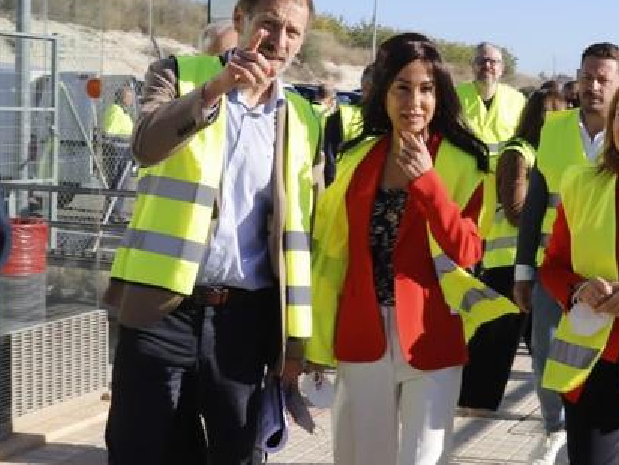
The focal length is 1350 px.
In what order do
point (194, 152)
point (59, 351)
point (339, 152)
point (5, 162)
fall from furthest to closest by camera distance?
point (5, 162), point (59, 351), point (339, 152), point (194, 152)

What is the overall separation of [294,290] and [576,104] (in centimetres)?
323

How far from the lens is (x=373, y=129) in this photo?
4.32 meters

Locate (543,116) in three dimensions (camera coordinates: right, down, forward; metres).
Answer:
(1.31, -0.65, 7.49)

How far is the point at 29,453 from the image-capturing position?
653 cm

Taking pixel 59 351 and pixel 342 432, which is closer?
pixel 342 432

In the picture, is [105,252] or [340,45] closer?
[105,252]

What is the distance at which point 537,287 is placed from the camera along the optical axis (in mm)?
5758

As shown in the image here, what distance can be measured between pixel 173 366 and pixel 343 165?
0.87 m

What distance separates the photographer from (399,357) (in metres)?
4.18

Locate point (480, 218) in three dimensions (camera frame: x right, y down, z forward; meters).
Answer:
(0.57, -0.05, 4.43)

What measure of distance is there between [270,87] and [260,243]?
47 centimetres

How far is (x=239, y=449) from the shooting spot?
415cm

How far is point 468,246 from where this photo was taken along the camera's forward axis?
13.7 feet

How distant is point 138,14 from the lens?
9731mm

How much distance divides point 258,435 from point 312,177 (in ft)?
2.77

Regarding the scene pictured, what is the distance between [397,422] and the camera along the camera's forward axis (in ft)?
14.0

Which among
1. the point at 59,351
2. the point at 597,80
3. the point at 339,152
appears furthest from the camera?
the point at 59,351

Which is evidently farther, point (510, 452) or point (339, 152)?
point (510, 452)

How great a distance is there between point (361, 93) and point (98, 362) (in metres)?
3.37

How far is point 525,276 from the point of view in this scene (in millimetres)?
4666

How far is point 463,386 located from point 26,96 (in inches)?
212

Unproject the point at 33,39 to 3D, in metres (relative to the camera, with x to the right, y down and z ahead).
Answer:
(-1.77, -1.25, 9.08)
